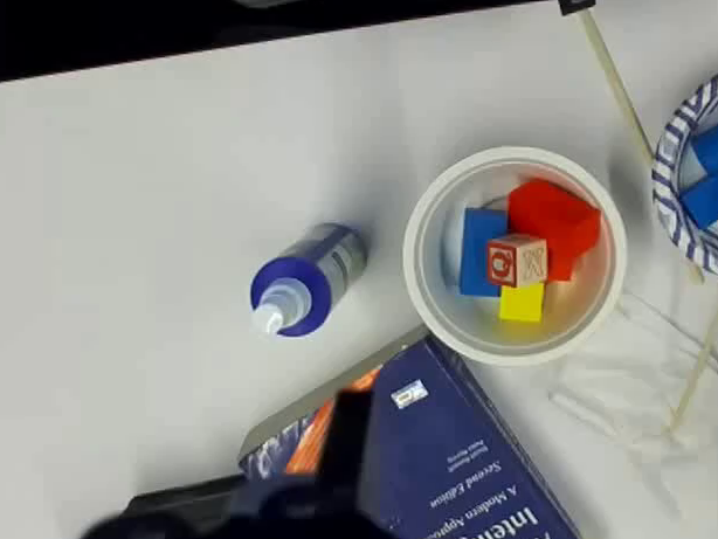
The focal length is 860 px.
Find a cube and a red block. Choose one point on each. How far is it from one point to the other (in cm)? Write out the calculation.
Cube: pixel (516, 250), depth ≈ 59.4 cm
Red block: pixel (553, 215), depth ≈ 59.0 cm
Gap across the image ≈ 3.5 cm
Depth gap = 59.4 - 59.0 = 0.4 cm
Total distance = sqrt(gap across the image^2 + depth gap^2) = sqrt(3.5^2 + 0.4^2) = 3.5 cm
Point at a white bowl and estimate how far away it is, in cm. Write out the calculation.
Position in the image: (475, 184)
Edge pixels: (436, 333), (592, 177)
Size in the image = sqrt((592 - 436)^2 + (333 - 177)^2) = 221 px
Physical size ≈ 15.5 cm
Depth = focal length * physical size / size in the image = 860 * 15.5 / 221 = 60.3 cm
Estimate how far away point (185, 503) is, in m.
0.699
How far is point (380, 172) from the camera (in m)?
0.643
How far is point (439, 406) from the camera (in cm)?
63.8
